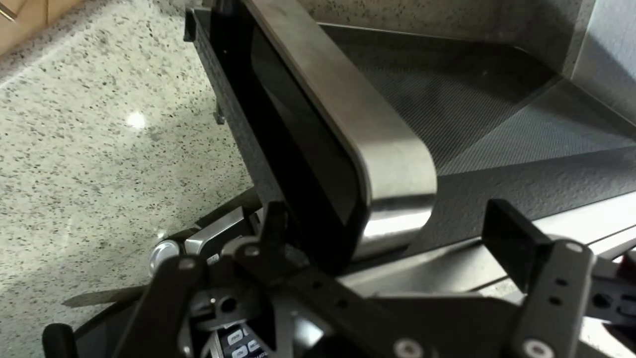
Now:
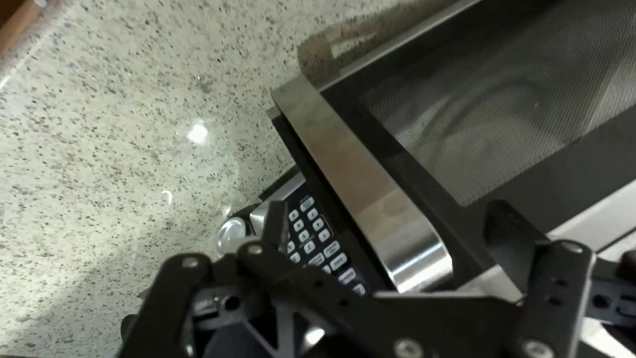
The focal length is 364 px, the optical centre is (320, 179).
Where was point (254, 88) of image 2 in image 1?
[201, 138]
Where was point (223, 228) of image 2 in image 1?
[157, 249]
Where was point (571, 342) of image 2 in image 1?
on the gripper
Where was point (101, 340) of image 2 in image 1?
[18, 341]
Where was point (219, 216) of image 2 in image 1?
[155, 238]
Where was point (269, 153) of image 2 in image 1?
[209, 189]
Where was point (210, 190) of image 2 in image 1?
[148, 217]
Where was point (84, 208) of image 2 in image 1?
[17, 230]
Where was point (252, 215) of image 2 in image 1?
[188, 239]
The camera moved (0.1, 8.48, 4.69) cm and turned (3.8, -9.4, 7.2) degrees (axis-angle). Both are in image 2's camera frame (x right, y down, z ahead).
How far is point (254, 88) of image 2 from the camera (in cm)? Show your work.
Same point in image 1: (201, 138)
Lens distortion: small
Corrected for the turn = (201, 138) rotated by (-3.8, 9.4, -7.2) degrees = (262, 174)
Shift in y = 174 - 88 = 86 px
Pixels from centre = 174 - 179 = -5 px
Depth = (focal length × move down - pixels from centre × move ahead) / shift = (364 × 8.48 - (-5) × 4.69) / 86 = (3086.72 - (-23.45)) / 86 = 3110.17 / 86 = 36.2 cm
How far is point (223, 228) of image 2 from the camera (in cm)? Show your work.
Same point in image 1: (157, 249)
Lens distortion: small
Corrected for the turn = (157, 249) rotated by (-3.8, 9.4, -7.2) degrees = (233, 285)
Shift in y = 285 - 228 = 57 px
Pixels from centre = 285 - 179 = 106 px
Depth = (focal length × move down - pixels from centre × move ahead) / shift = (364 × 8.48 - 106 × 4.69) / 57 = (3086.72 - 497.14) / 57 = 2589.58 / 57 = 45.4 cm
